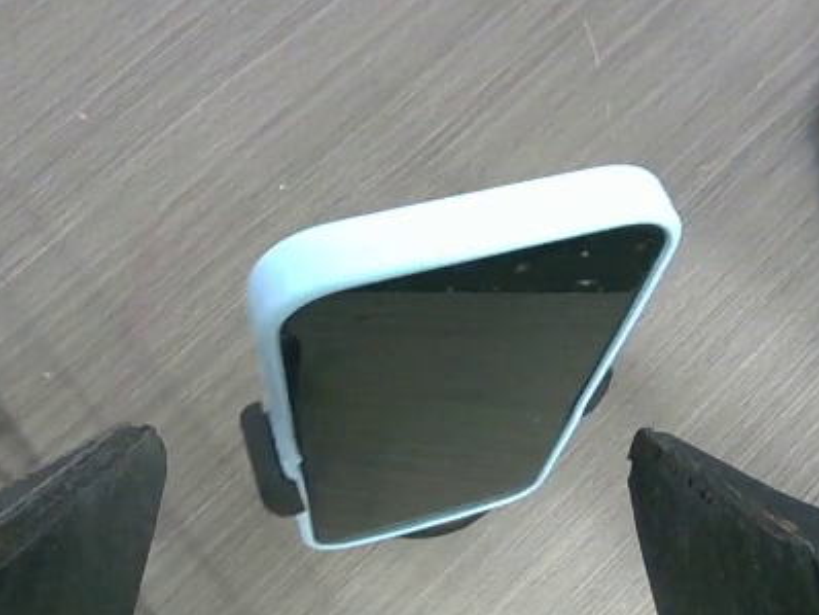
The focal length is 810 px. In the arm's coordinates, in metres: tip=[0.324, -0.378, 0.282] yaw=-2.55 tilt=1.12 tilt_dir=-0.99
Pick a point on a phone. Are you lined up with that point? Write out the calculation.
Phone: at (441, 338)
Where the gripper would land, going straight down: (393, 465)
Gap right in the picture ≈ 0.008 m
Gap up in the picture ≈ 0.019 m
Picture right, in the arm's axes = (cos(yaw), sin(yaw)) = (cos(-2.55), sin(-2.55)) = (-0.830, -0.558)
Picture up, in the arm's axes = (-sin(yaw), cos(yaw)) = (0.558, -0.830)
Move = gap right × picture right + gap up × picture up = 0.008 × (-0.830, -0.558) + 0.019 × (0.558, -0.830) = (0.004, -0.020) m
Goal = tip + move = (0.324, -0.378) + (0.004, -0.020) = (0.328, -0.398) m
Length of the move = √(0.004² + (-0.020)²) = 0.02040 m
Lined up (within 0.02 m)? 0.02040 ≥ 0.02, so no
